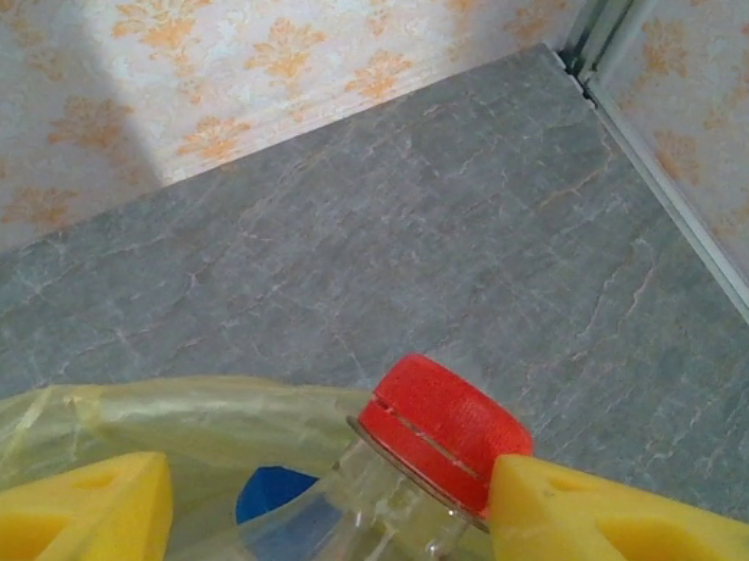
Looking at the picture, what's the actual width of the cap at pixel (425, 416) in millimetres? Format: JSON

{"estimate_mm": 23}

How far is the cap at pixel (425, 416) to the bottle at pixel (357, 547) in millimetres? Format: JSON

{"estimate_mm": 32}

